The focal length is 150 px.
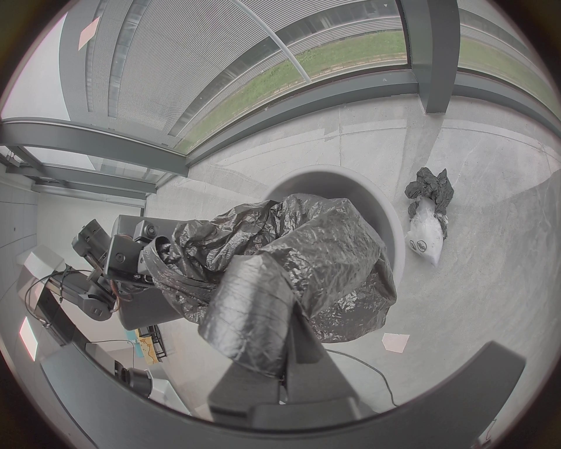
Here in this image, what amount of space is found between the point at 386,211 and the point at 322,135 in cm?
38.5

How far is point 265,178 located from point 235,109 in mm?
340

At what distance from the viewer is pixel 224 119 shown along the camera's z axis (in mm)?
585

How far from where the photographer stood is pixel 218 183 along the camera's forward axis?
72.9 centimetres

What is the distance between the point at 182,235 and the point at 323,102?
0.527 m

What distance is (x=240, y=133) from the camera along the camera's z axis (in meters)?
0.605

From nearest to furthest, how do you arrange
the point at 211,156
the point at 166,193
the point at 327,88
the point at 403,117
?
the point at 403,117, the point at 327,88, the point at 211,156, the point at 166,193

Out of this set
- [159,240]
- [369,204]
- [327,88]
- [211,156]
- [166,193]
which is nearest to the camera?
[159,240]

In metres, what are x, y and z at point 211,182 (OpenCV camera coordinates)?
(-0.383, -0.240, 0.778)

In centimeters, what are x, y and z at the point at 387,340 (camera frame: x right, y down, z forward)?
(28.0, 30.0, 28.1)

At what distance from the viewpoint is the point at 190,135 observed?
701 millimetres

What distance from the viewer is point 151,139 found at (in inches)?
26.86

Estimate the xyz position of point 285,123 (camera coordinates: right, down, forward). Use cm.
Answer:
(1.8, -38.2, 50.2)

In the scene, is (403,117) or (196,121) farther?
(196,121)

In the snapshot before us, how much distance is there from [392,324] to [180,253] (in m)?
0.462

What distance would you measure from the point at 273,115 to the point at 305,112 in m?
0.122

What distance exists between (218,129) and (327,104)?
0.556 meters

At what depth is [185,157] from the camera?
96.9cm

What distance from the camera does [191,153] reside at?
0.912m

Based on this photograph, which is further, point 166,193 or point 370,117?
point 166,193

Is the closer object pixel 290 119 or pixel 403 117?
pixel 403 117

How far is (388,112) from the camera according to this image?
0.296 m

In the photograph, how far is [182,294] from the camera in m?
0.117
